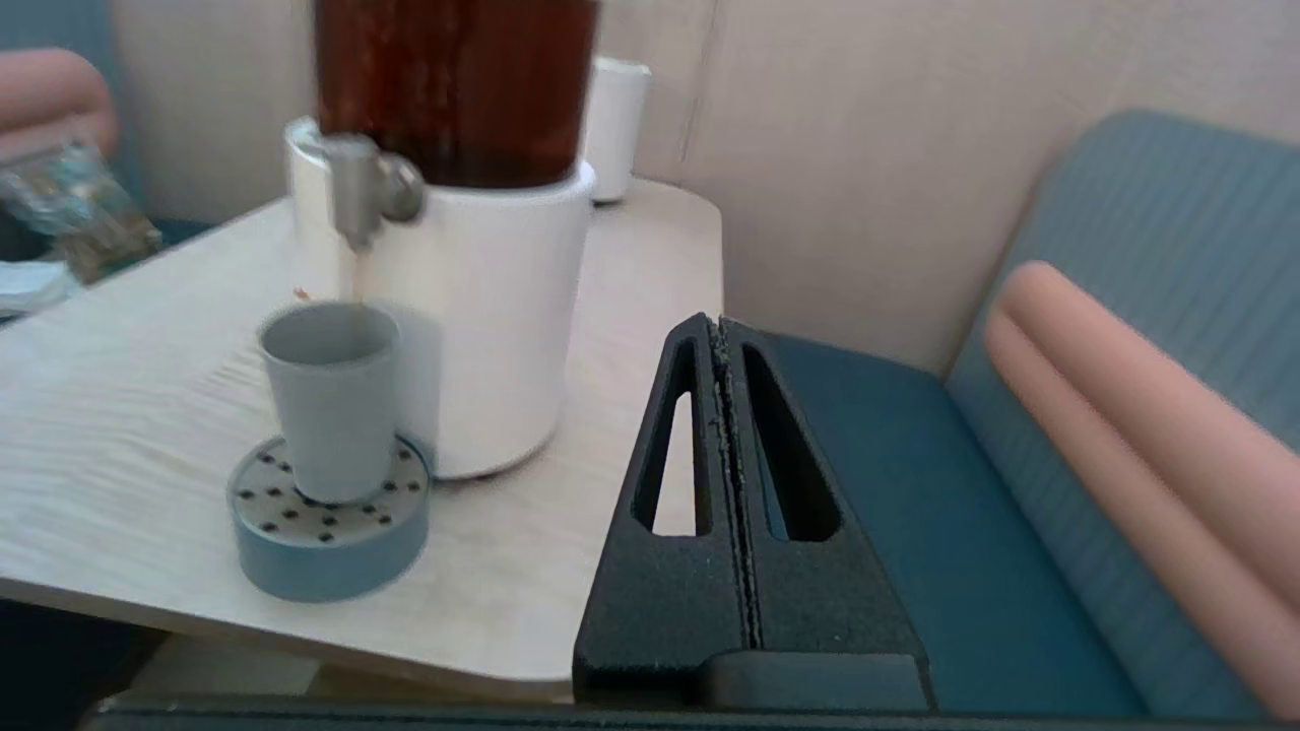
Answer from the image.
1. If this photo were flipped vertically, which side would the grey-blue cup be on, right or left?
Left.
2. If the arm reached for the image centre instead of the grey-blue cup, which way would it need to shift to reach the grey-blue cup, right or left?
Left.
